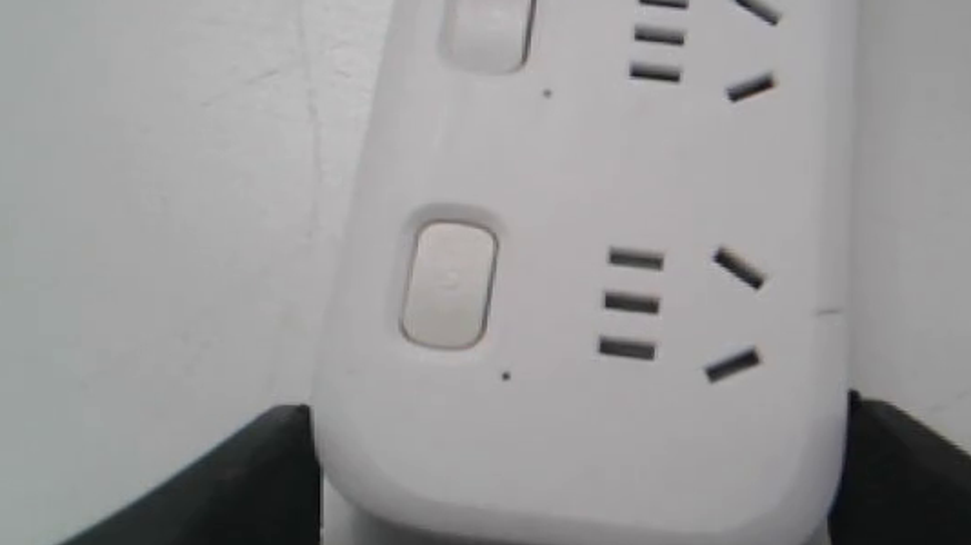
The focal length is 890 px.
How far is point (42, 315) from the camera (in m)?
0.145
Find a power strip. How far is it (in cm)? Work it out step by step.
Location: (586, 346)
Edge pixels: (354, 206), (845, 219)
Apparent span = √((845 - 354)² + (219 - 206)²) = 491 px
Actual span ≈ 6.1 cm
Distance from the camera = focal length · actual span / apparent span = 890 · 6.1 / 491 = 11.1 cm
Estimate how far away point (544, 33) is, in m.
0.116
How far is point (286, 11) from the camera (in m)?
0.165
